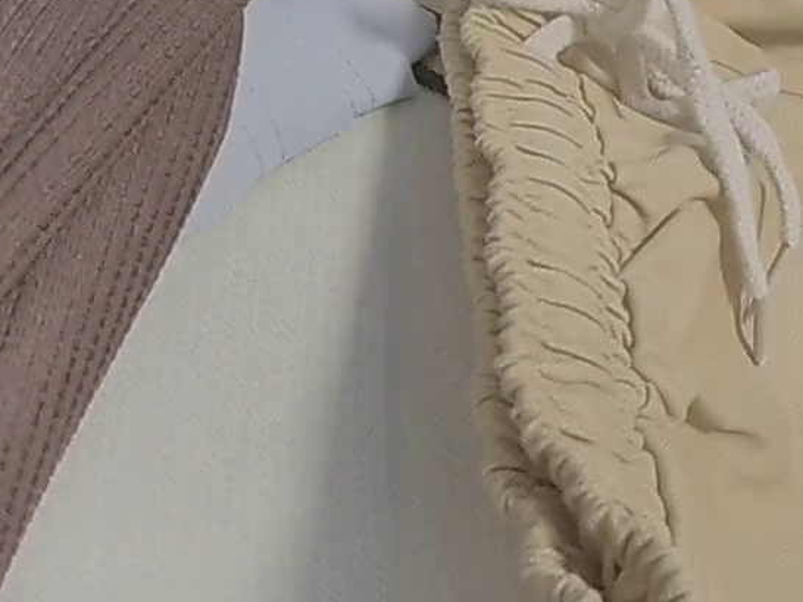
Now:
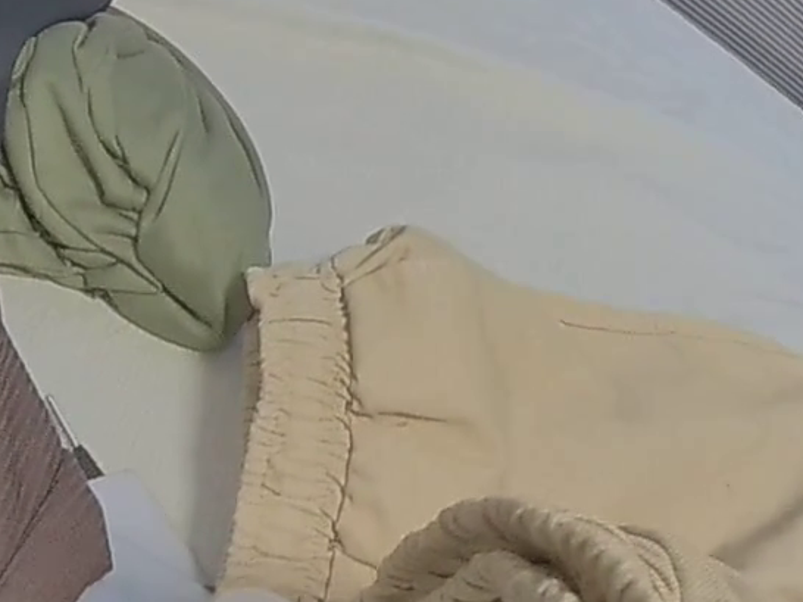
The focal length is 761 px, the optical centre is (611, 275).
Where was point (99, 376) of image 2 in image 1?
out of view
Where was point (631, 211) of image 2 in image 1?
out of view
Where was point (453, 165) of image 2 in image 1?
out of view
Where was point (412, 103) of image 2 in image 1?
out of view
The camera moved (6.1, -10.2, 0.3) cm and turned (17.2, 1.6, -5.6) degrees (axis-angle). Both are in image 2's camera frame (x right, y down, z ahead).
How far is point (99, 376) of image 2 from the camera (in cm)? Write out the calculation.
Match in image 1: out of view, so can't triangulate
Estimated depth ≈ 21.1 cm
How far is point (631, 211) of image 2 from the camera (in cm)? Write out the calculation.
Match in image 1: out of view, so can't triangulate
Estimated depth ≈ 51.9 cm
